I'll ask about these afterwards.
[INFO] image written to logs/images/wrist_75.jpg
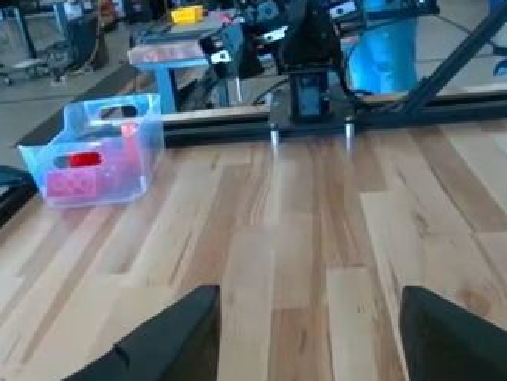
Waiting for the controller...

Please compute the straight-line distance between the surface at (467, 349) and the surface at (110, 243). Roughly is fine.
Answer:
48 cm
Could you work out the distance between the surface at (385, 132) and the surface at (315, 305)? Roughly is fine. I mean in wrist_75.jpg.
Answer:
39 cm
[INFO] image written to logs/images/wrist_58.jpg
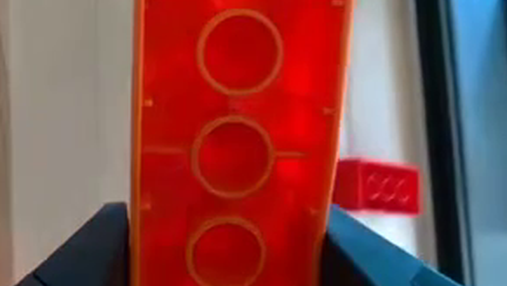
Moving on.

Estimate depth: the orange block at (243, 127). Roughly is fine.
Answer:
8 cm
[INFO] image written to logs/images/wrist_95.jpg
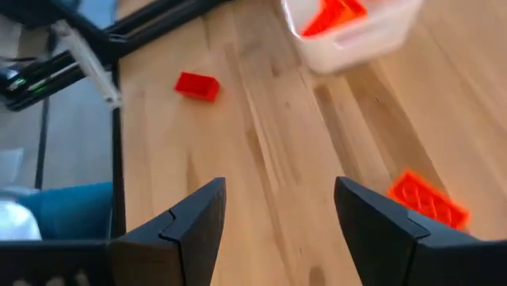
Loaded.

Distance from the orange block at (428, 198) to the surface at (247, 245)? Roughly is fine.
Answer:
20 cm
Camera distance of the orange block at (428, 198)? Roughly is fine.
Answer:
24 cm
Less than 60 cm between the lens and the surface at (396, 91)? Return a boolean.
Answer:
true
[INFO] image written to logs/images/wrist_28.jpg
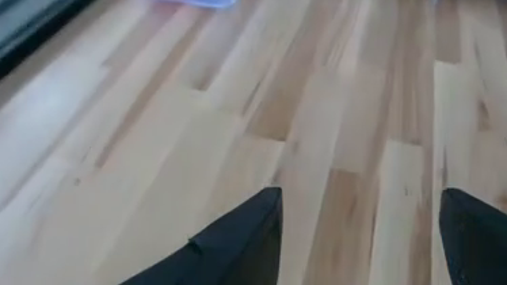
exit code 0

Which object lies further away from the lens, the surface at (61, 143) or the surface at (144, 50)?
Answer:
the surface at (144, 50)
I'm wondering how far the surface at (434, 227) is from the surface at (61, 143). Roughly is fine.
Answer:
31 cm
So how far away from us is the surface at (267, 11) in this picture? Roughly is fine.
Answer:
55 cm
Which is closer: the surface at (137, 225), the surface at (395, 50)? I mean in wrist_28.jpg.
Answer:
the surface at (137, 225)
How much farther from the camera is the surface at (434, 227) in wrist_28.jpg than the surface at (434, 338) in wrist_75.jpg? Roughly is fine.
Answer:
24 cm
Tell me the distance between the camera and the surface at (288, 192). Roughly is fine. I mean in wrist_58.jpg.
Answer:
9 cm
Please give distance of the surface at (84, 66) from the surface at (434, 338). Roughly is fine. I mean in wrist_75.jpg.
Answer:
489 cm
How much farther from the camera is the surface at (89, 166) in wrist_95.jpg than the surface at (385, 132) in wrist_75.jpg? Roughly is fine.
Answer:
78 cm
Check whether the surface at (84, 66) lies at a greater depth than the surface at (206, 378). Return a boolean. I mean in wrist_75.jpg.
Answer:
true
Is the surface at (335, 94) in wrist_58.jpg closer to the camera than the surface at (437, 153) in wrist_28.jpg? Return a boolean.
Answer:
true
